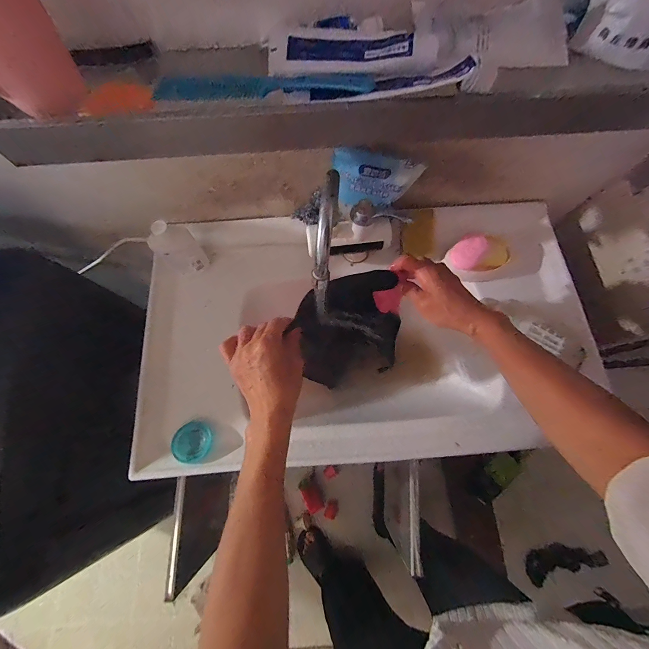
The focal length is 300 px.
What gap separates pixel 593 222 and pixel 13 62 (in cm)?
86.6

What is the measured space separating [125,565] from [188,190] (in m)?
1.336

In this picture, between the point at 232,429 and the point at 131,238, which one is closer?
the point at 232,429

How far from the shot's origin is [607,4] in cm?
26.8

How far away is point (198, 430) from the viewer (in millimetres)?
486

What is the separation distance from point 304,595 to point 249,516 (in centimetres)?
103.9

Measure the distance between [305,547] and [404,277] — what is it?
1126mm

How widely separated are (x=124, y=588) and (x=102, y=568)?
107mm

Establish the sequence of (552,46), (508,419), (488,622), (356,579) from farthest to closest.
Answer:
(356,579) > (508,419) > (488,622) > (552,46)

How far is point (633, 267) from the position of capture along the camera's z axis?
1.703 ft

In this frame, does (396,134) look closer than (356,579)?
Yes

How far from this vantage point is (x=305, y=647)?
0.925m

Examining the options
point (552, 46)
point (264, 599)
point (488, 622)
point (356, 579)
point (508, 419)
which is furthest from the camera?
point (356, 579)

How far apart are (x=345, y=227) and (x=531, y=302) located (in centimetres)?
37.7

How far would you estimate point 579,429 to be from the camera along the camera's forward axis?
30.5 centimetres

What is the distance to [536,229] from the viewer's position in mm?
579

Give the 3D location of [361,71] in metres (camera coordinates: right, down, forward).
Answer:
(0.036, -0.246, 0.288)

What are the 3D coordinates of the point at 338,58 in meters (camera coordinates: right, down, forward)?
(0.014, -0.259, 0.288)

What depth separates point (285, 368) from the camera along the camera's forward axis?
13.38 inches

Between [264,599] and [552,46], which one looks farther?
[552,46]

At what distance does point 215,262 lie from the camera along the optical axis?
0.594 m

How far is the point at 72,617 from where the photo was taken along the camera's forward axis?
1.003 meters

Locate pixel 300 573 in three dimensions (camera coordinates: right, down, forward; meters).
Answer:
(-0.085, 0.873, 1.040)
